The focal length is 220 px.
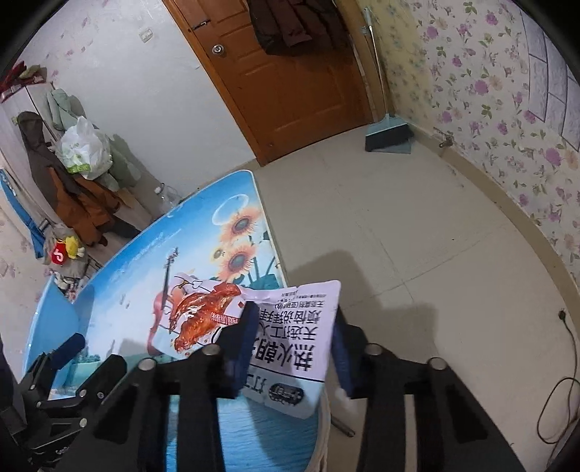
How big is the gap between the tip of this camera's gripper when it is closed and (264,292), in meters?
0.021

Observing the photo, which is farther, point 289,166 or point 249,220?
point 289,166

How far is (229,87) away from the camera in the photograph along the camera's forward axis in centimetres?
105.8

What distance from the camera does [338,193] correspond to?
41.00 inches

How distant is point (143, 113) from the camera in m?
1.007

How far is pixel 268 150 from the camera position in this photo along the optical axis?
4.694 ft

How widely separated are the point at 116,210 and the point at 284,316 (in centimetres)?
134.6

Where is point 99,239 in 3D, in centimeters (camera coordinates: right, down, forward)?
(-105.0, -5.3, 88.3)

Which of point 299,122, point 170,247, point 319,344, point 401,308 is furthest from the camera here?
point 299,122

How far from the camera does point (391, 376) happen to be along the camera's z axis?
0.061 metres

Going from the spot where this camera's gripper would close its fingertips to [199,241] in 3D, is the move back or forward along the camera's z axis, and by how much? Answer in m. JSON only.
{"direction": "forward", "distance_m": 0.100}

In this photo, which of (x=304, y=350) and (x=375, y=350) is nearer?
(x=375, y=350)

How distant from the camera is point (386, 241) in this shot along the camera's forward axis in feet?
2.571

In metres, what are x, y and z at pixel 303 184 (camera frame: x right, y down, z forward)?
(0.070, -0.354, 1.193)

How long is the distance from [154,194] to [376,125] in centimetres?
163.4

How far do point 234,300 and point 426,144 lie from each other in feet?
4.328

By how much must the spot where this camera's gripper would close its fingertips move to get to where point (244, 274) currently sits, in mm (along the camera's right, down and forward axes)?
(-38, -16, 42)

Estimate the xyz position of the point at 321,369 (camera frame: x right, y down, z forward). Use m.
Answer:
(0.014, 0.054, 0.089)

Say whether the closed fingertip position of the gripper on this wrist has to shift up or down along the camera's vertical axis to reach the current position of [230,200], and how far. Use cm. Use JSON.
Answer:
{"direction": "up", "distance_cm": 9.6}

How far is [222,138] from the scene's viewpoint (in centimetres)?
131.7

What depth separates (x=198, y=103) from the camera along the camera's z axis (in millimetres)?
1092

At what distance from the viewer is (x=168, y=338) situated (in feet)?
0.494

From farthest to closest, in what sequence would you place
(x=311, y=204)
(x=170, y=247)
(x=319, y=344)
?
(x=311, y=204) → (x=170, y=247) → (x=319, y=344)

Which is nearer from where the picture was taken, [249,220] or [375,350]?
[375,350]

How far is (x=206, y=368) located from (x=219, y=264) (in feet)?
0.438

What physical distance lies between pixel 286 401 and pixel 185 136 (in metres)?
1.573

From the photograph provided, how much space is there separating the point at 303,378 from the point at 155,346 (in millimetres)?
147
